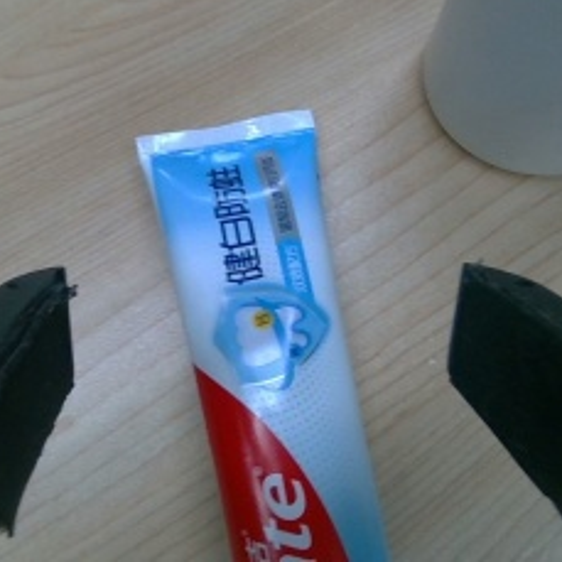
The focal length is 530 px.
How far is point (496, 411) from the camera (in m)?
0.087
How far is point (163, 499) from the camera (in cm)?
16.1
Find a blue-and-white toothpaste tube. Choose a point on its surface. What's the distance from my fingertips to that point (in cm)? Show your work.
Where the fingertips would meet: at (251, 302), depth ≈ 11.4 cm
Blue-and-white toothpaste tube: at (234, 173), depth ≈ 16.7 cm
Forward = object depth - fingertip depth = 16.7 - 11.4 = 5.3 cm
Right of the fingertips ≈ -0.1 cm
Down from the fingertips ≈ -3.7 cm
Straight-line distance = sqrt(forward^2 + right^2 + down^2) = sqrt(5.3^2 + (-0.1)^2 + (-3.7)^2) = 6.5 cm
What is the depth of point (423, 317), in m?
0.164
